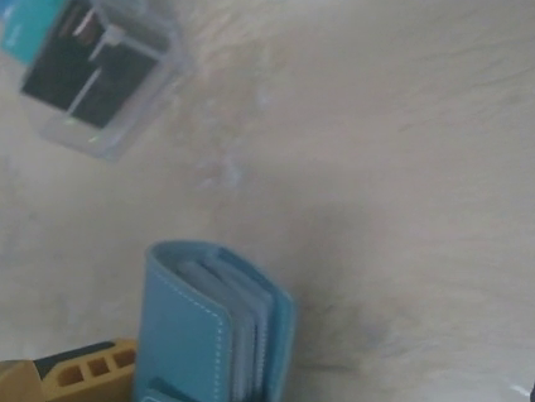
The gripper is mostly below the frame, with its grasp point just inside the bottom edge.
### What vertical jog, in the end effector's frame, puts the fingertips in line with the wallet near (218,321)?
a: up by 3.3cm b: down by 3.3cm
b

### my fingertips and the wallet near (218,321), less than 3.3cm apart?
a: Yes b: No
b

